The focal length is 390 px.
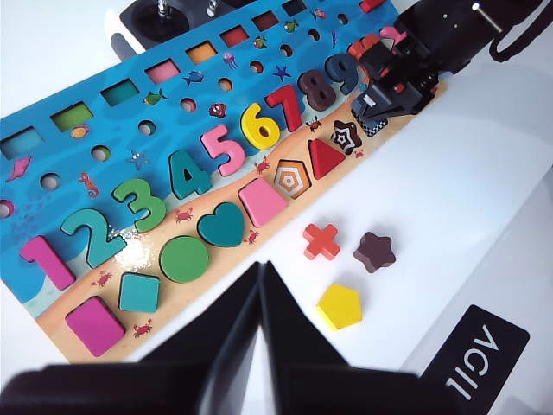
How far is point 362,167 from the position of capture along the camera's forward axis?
1.227 feet

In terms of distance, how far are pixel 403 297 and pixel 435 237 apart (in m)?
0.070

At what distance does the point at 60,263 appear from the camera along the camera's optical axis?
0.843 feet

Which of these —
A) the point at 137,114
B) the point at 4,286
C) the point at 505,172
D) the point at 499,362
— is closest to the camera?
the point at 4,286

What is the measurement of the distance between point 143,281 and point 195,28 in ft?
0.702

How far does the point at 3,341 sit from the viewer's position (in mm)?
248

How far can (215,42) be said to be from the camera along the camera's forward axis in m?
0.338

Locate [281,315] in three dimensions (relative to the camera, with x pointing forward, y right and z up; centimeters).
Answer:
(8.4, -0.1, -2.3)

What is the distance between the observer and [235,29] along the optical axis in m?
0.349

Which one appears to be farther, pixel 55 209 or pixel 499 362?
pixel 499 362

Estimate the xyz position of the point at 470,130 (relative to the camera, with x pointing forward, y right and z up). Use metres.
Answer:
(0.427, 0.202, 0.085)

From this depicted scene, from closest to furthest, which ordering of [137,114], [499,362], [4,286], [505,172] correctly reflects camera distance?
[4,286] → [137,114] → [499,362] → [505,172]

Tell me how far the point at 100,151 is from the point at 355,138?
0.223 metres

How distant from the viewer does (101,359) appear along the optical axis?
26.1 centimetres

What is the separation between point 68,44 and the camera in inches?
13.45

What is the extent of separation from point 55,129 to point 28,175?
3.7 cm

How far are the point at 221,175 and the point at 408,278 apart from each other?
0.179m

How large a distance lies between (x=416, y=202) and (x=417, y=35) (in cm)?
15.1

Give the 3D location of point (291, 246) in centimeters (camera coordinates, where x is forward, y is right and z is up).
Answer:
(32.4, 0.6, -3.2)

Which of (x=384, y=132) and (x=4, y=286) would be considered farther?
(x=384, y=132)

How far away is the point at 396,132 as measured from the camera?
40.0 cm

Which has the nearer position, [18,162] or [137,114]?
[18,162]

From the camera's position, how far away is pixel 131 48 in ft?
1.131
